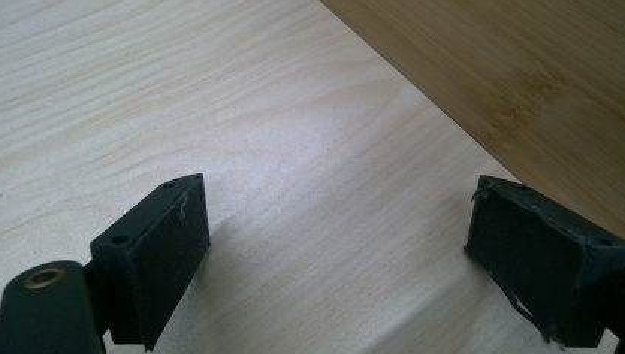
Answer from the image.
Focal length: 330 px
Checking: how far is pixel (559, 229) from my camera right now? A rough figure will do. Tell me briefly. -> 6 centimeters from the camera.
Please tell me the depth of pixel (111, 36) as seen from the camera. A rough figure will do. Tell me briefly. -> 15 centimeters, roughly.
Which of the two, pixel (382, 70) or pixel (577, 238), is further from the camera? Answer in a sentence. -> The farther one is pixel (382, 70).
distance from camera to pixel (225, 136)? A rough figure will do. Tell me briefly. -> Maybe 12 centimeters.
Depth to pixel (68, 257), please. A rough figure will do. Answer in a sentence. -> Its depth is about 10 centimeters.
